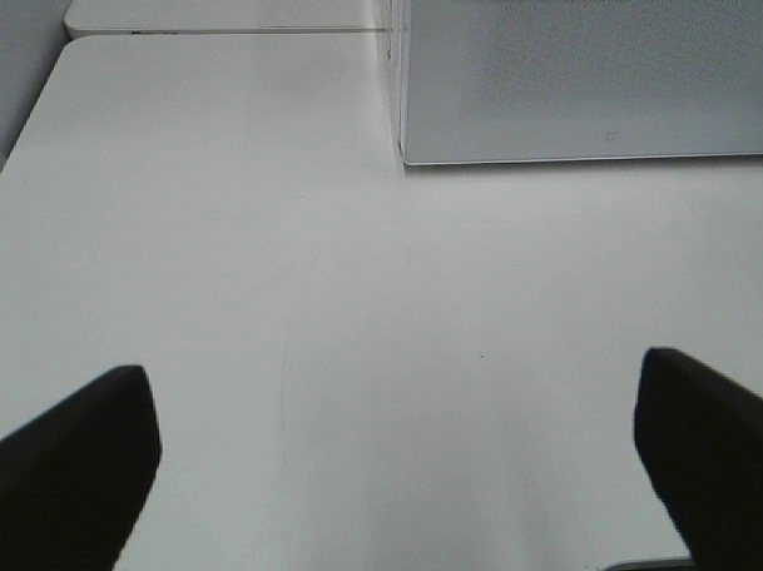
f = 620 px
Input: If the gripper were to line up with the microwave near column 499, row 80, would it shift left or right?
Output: Right
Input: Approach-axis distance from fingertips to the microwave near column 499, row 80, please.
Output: 405 millimetres
